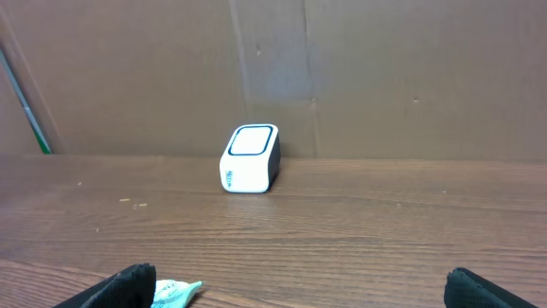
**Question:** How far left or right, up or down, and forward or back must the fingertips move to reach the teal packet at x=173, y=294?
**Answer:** 13.6 centimeters to the left, then 18.6 centimeters down, then 16.9 centimeters forward.

